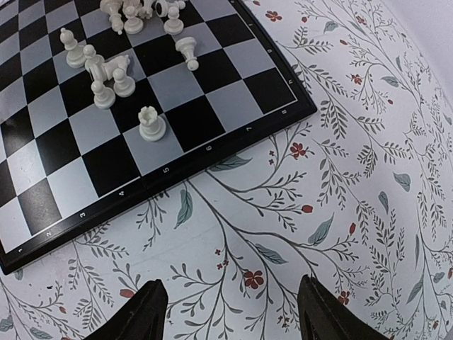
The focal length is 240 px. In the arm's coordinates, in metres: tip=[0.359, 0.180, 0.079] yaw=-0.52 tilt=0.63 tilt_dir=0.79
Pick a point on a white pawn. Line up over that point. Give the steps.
White pawn: pixel (104, 95)
Going straight down, the gripper lands at: (211, 259)
Gap right in the image ≈ -0.076 m
Gap up in the image ≈ 0.111 m
Image right, in the arm's axes = (cos(yaw), sin(yaw)) = (cos(-0.52), sin(-0.52)) = (0.868, -0.497)
Image up, in the arm's axes = (-sin(yaw), cos(yaw)) = (0.497, 0.868)
Move = gap right × image right + gap up × image up = -0.076 × (0.868, -0.497) + 0.111 × (0.497, 0.868) = (-0.011, 0.134) m
New position = tip + move = (0.359, 0.180) + (-0.011, 0.134) = (0.348, 0.314) m
Length of the move = √((-0.011)² + 0.134²) = 0.134 m
Lined up before the move (within 0.02 m)? 0.134 ≥ 0.02, so no
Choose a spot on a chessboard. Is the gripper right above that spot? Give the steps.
Chessboard: pixel (78, 164)
Going straight down, the gripper lands at: (211, 259)
Gap right in the image ≈ -0.092 m
Gap up in the image ≈ 0.065 m
Image right, in the arm's axes = (cos(yaw), sin(yaw)) = (cos(-0.52), sin(-0.52)) = (0.868, -0.497)
Image up, in the arm's axes = (-sin(yaw), cos(yaw)) = (0.497, 0.868)
Move = gap right × image right + gap up × image up = -0.092 × (0.868, -0.497) + 0.065 × (0.497, 0.868) = (-0.048, 0.102) m
New position = tip + move = (0.359, 0.180) + (-0.048, 0.102) = (0.311, 0.282) m
Length of the move = √((-0.048)² + 0.102²) = 0.113 m
Lined up (within 0.02 m)? 0.113 ≥ 0.02, so no
